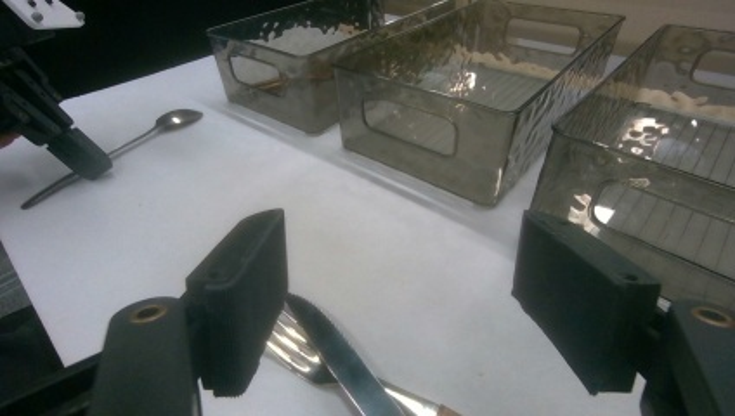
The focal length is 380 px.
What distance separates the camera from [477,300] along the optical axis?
21.5 cm

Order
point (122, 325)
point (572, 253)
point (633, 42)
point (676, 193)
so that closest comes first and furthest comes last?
1. point (122, 325)
2. point (572, 253)
3. point (676, 193)
4. point (633, 42)

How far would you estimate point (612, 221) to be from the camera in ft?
0.84

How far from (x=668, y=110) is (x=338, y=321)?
38.7 centimetres

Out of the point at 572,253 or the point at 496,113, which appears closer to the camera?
the point at 572,253

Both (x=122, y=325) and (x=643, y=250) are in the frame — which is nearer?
(x=122, y=325)

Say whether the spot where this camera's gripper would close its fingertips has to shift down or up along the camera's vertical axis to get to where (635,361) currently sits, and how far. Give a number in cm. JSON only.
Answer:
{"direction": "down", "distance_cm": 2.3}

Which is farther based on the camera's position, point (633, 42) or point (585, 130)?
point (633, 42)

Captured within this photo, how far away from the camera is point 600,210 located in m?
0.26

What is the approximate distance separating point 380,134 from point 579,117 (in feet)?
0.46

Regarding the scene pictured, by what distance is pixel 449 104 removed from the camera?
0.24 meters

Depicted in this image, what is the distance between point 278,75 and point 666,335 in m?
0.34

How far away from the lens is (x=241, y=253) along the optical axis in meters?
0.07

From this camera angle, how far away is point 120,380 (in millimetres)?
46

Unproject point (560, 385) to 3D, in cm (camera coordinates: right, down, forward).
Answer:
(9.2, 8.4, 17.7)

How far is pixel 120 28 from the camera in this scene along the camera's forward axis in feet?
1.86

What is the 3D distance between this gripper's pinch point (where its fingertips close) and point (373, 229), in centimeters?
15.1

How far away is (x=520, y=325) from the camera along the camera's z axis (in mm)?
202

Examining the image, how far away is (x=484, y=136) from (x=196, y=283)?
0.21 m

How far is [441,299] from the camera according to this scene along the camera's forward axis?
0.712 feet

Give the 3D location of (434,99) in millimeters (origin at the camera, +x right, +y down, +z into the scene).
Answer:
(44, -71, 248)

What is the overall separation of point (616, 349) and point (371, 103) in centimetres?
25.1

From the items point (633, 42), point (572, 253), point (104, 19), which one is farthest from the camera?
point (104, 19)

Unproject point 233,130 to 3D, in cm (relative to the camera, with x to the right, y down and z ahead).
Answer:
(-13.4, -7.7, 37.8)

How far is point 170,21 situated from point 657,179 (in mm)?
686

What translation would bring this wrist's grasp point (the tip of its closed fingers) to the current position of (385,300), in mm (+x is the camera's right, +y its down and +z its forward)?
(2, 47, 106)

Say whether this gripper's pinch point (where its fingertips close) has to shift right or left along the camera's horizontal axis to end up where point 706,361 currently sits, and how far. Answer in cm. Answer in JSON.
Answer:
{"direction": "right", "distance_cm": 4.0}
